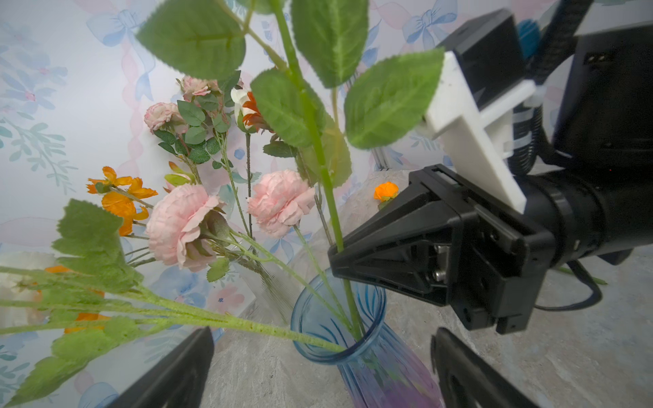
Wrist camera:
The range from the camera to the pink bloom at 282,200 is 24 centimetres.
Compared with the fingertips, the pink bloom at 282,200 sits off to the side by 4 centimetres left.
